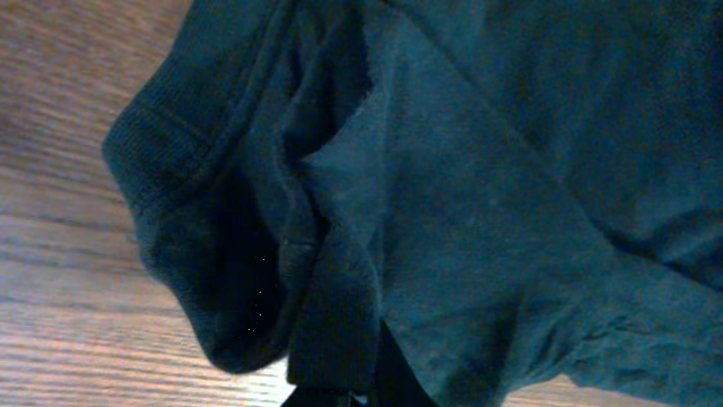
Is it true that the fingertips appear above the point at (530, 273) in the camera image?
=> no
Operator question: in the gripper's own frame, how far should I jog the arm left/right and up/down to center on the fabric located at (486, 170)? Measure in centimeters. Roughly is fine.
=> right: 4 cm / up: 3 cm
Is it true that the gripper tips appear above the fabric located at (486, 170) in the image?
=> no
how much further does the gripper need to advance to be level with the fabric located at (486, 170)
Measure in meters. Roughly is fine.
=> 0.04 m
